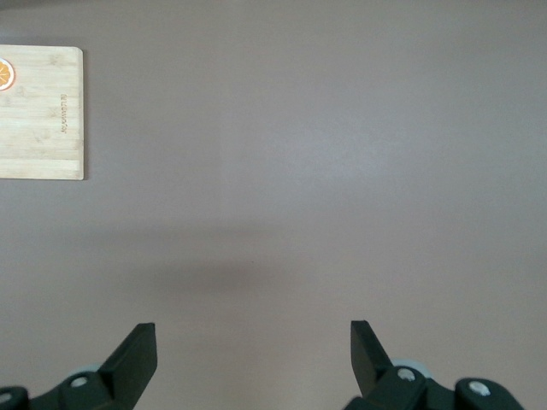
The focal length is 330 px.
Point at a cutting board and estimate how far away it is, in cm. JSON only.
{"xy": [40, 77], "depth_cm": 59.4}
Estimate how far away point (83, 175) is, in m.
0.610
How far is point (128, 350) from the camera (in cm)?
12.5
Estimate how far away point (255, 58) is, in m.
0.600
